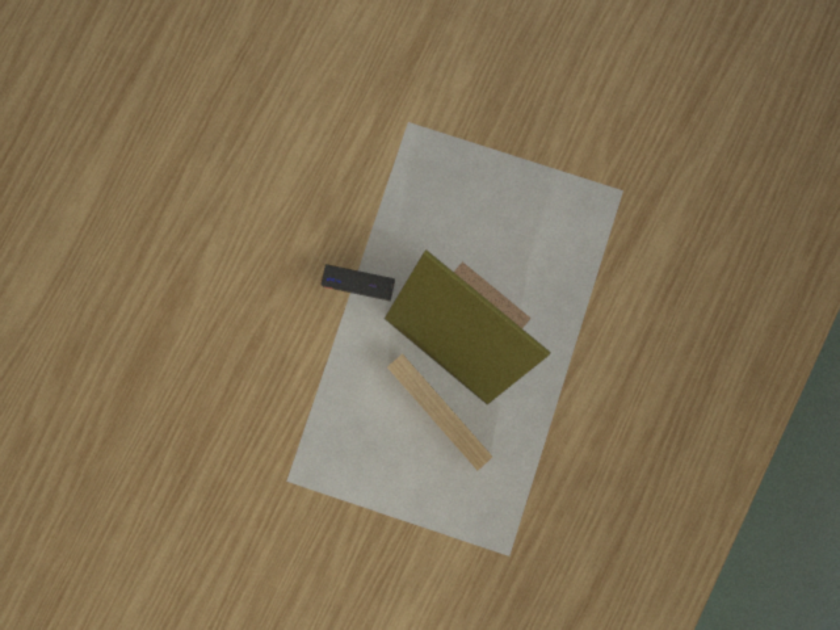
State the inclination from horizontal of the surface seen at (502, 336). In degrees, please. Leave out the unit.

62

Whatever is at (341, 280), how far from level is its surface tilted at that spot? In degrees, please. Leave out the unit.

1

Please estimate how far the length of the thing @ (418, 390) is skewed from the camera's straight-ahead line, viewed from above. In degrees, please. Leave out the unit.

38

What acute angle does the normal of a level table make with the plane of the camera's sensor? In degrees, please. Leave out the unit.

86

